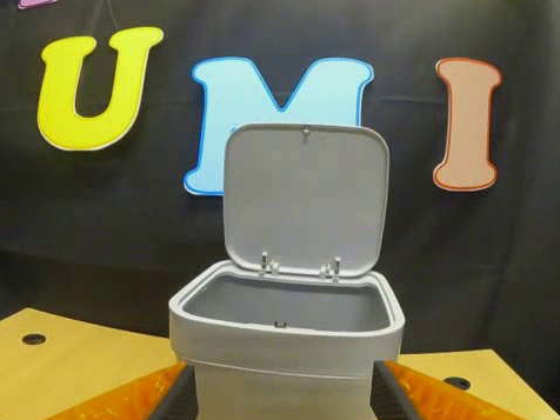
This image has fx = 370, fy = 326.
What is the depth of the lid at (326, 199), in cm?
44.3
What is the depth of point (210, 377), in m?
0.27
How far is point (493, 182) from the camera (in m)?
0.69
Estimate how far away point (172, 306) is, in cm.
28.4
